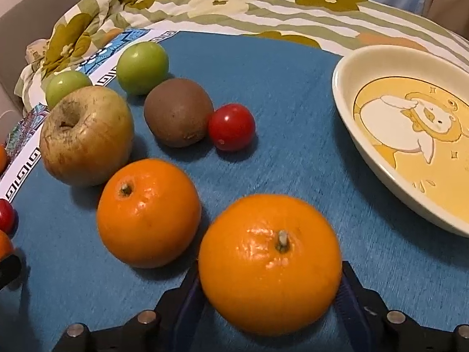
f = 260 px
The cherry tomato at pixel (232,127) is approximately 3.0 centimetres in width.
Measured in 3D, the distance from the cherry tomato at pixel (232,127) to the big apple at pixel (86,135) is 9.1 centimetres.
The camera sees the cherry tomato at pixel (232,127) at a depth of 15.0 centimetres.
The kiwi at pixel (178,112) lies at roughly 14.9 centimetres from the camera.
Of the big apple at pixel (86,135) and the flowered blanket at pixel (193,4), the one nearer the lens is the big apple.
